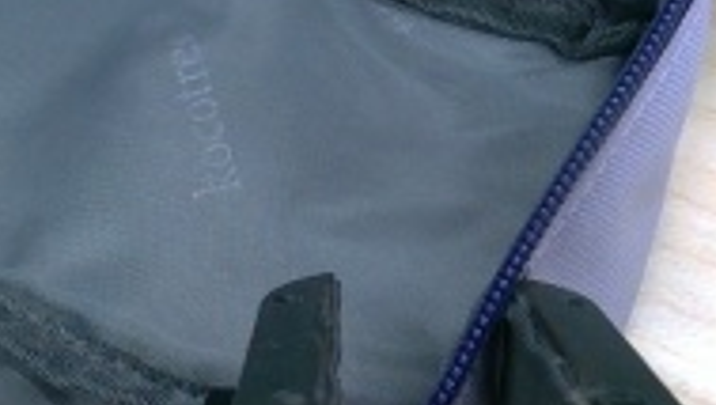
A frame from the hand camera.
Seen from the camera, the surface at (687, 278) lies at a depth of 13.8 centimetres.
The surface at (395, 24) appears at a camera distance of 16.7 centimetres.
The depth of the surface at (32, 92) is 16.8 centimetres.
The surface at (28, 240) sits 14.7 centimetres from the camera.
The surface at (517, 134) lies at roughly 14.5 centimetres from the camera.
